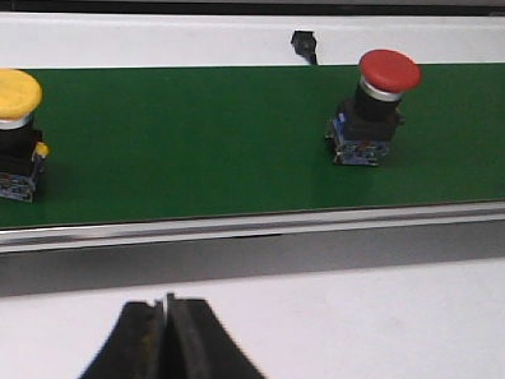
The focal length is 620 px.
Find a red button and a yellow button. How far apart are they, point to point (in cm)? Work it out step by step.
Red button: at (388, 69), depth ≈ 39.3 cm
Yellow button: at (0, 92), depth ≈ 33.4 cm
Gap across the image ≈ 22.9 cm
Depth gap = 39.3 - 33.4 = 5.9 cm
Distance = √(gap across the image² + depth gap²) = √(22.9² + 5.9²) = 23.6 cm
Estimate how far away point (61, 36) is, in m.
0.605
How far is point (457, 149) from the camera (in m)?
0.451
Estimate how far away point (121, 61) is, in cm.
58.9
